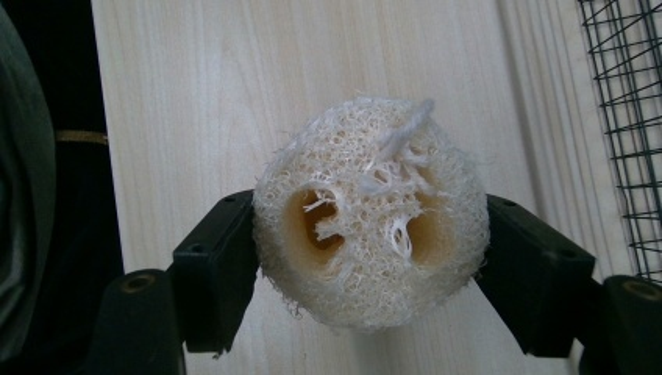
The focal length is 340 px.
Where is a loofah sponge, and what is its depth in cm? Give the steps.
Location: (370, 235)
Endpoints: (270, 280), (463, 154)
Size in the image = sqrt((463 - 270)**2 + (280 - 154)**2) = 230 px
True size ~ 5.3 cm
Depth = focal length * true size / size in the image = 340 * 5.3 / 230 = 7.8 cm
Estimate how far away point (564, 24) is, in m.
0.165
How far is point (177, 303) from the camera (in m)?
0.062
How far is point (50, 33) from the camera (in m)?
0.285
